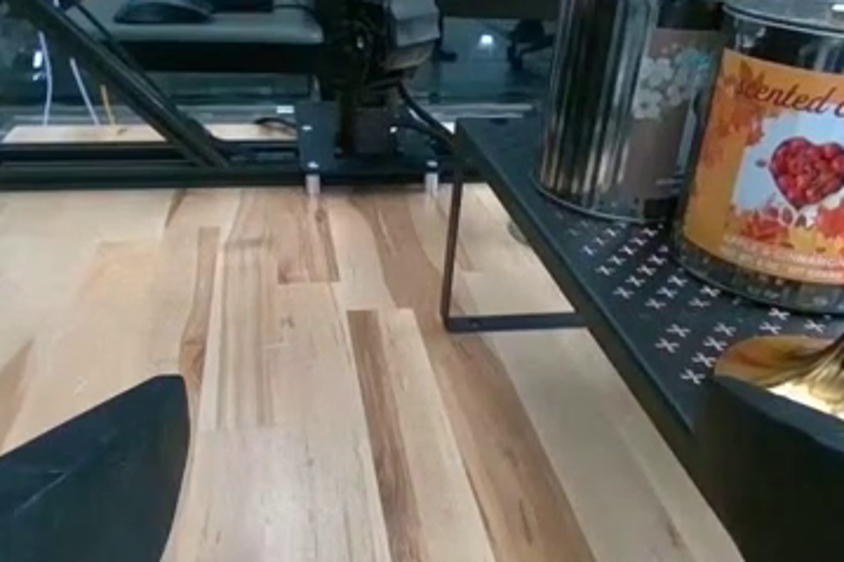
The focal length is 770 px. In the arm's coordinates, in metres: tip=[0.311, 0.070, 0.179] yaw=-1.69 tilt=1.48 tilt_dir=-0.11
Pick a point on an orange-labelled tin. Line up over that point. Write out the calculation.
Orange-labelled tin: at (802, 168)
Going straight down, the gripper lands: below the picture
Gap right in the picture ~ 0.117 m
Gap up in the picture ~ 0.134 m
Picture right, in the arm's axes = (cos(yaw), sin(yaw)) = (cos(-1.69), sin(-1.69)) = (-0.119, -0.993)
Picture up, in the arm's axes = (-sin(yaw), cos(yaw)) = (0.993, -0.119)
Move = gap right * picture right + gap up * picture up = 0.117 * (-0.119, -0.993) + 0.134 * (0.993, -0.119) = (0.119, -0.132) m
New position = tip + move = (0.311, 0.070) + (0.119, -0.132) = (0.430, -0.062) m
Distance to move = sqrt(0.119**2 + (-0.132)**2) = 0.178 m
Lined up already (within 0.02 m)? 0.178 >= 0.02, so no
